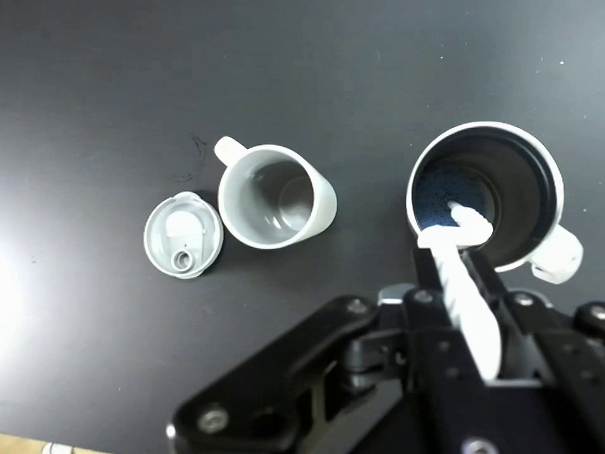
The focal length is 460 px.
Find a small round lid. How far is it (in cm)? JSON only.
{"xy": [183, 226], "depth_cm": 51.0}
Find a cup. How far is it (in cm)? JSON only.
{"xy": [278, 202], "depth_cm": 49.6}
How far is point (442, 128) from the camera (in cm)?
48.9
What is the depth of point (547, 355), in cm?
9.6
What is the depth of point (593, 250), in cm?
47.1
